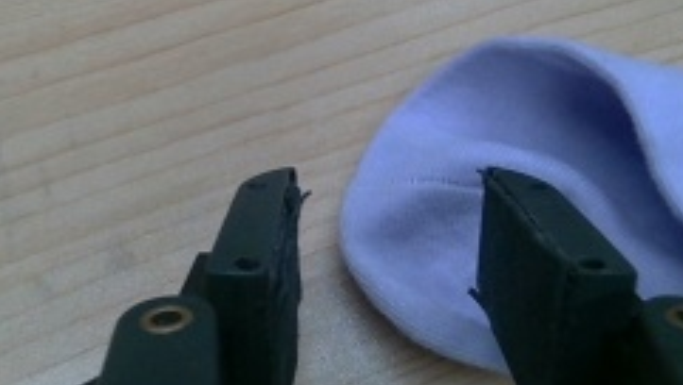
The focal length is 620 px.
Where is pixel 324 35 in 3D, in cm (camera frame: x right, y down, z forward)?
(-0.4, -3.9, 15.0)

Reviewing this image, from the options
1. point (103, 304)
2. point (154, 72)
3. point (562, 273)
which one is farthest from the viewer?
point (154, 72)

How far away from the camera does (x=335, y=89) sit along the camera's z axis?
14.3 centimetres

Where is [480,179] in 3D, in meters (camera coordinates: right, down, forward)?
(0.023, -0.002, 0.103)

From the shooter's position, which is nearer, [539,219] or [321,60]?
[539,219]

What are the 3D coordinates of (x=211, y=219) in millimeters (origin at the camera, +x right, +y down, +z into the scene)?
(-27, 6, 127)

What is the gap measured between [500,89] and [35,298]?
97mm

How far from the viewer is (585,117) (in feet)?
0.367

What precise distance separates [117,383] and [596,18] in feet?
0.475

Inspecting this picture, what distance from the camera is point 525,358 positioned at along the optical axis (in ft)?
0.267

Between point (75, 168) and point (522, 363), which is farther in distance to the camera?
point (75, 168)

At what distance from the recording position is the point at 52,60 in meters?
0.142

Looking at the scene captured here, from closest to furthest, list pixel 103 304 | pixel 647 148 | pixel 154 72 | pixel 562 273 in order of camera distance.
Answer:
1. pixel 562 273
2. pixel 647 148
3. pixel 103 304
4. pixel 154 72

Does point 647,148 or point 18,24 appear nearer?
point 647,148

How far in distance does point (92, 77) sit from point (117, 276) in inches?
1.96

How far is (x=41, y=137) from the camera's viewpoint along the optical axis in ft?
0.435

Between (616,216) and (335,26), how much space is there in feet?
0.260

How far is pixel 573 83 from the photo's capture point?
10.8 centimetres

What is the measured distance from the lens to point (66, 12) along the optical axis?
0.488 feet

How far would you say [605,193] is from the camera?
0.361 ft

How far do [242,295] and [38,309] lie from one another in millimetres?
64

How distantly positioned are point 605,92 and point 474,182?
1.15 inches

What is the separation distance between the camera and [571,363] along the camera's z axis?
73 millimetres
